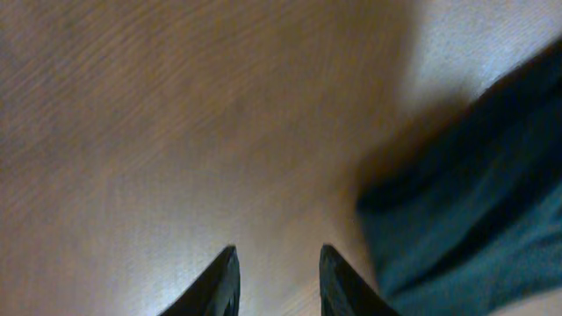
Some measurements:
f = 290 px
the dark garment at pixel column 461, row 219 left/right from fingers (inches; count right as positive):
+4.7
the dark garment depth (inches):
7.3
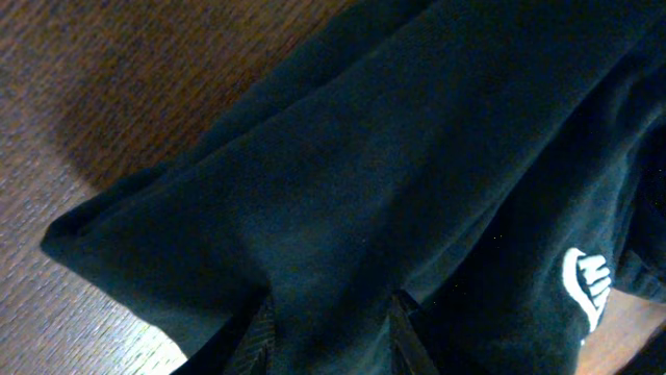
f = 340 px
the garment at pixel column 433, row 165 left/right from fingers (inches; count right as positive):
+1.3
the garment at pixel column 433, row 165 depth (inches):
4.2
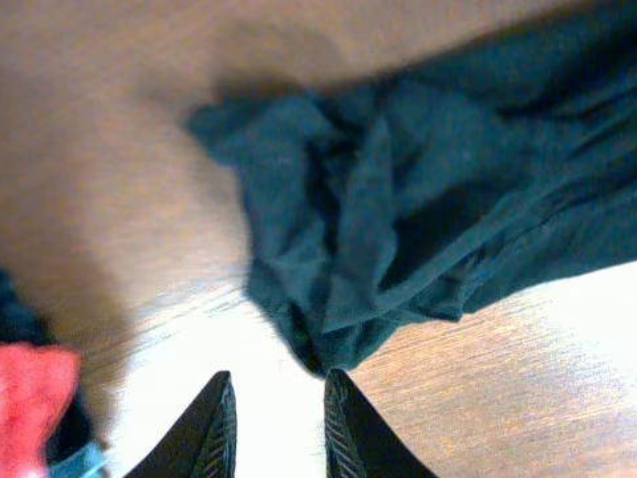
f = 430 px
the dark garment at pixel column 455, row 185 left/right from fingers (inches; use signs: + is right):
+3.6
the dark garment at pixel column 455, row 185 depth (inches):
9.0
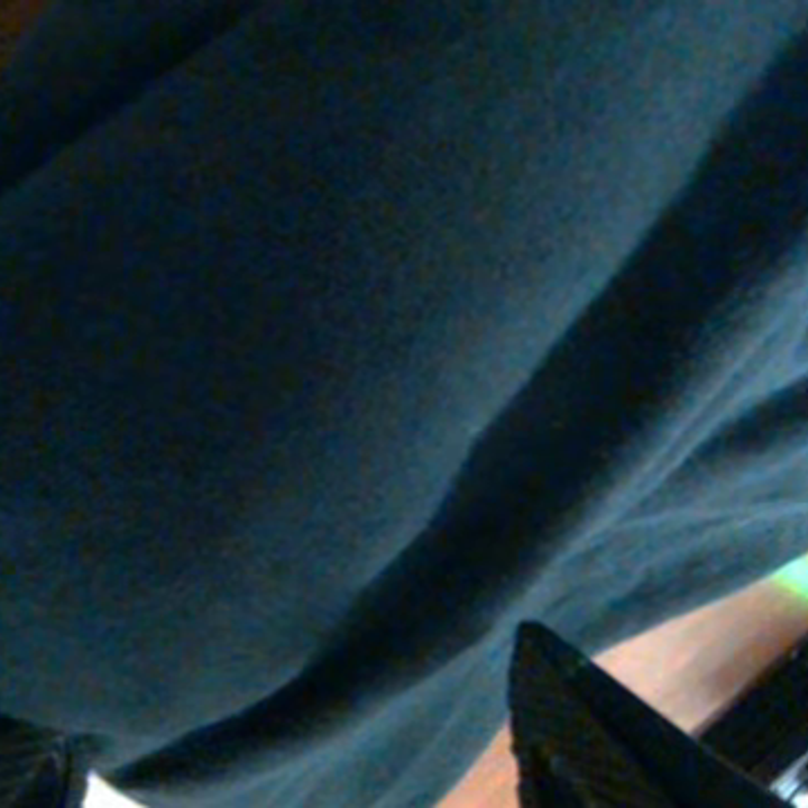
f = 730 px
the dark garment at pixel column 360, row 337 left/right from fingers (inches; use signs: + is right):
+0.3
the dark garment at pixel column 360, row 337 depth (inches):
3.3
